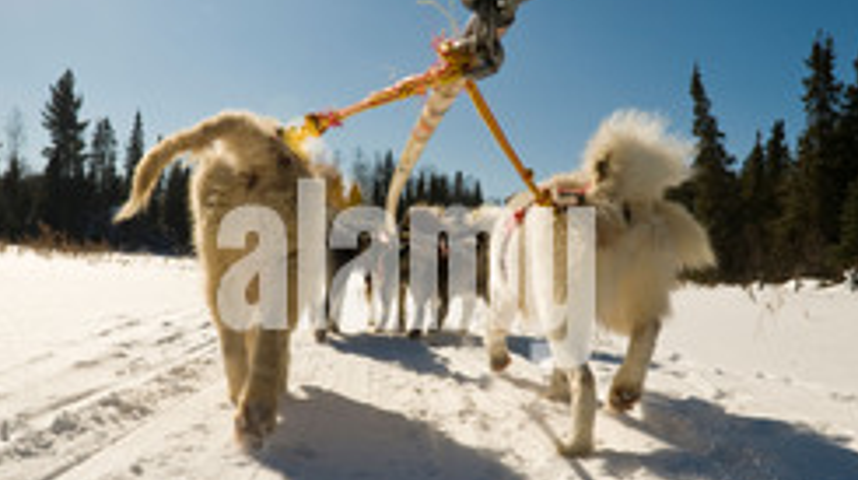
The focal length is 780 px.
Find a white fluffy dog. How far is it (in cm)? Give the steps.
Position in the image: (621, 257)
Opposite edges: (562, 450), (649, 117)
Apparent span = sqrt((649 - 562)**2 + (450 - 117)**2) = 344 px
Real span ~ 68.0 cm
Distance from the camera = focal length * real span / apparent span = 780 * 68.0 / 344 = 154.2 cm
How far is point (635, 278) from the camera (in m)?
1.512
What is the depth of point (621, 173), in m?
1.536
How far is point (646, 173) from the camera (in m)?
1.533
